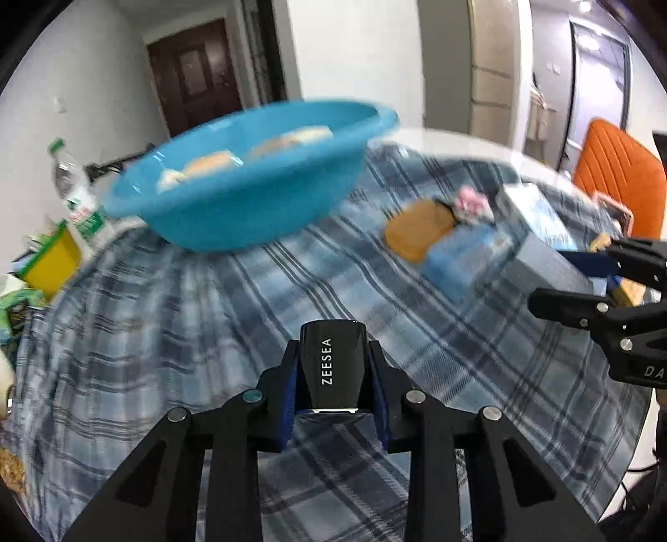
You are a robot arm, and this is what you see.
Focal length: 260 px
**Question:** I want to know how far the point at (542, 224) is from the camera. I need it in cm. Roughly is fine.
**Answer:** 17 cm.

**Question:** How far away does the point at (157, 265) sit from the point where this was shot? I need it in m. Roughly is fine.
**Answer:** 0.24 m.

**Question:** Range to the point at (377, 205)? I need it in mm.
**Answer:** 250 mm.

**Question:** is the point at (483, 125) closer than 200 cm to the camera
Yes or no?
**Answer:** Yes.

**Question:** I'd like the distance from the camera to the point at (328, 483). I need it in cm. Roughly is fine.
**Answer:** 10 cm.

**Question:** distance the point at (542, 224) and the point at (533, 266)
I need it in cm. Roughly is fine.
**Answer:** 11 cm.

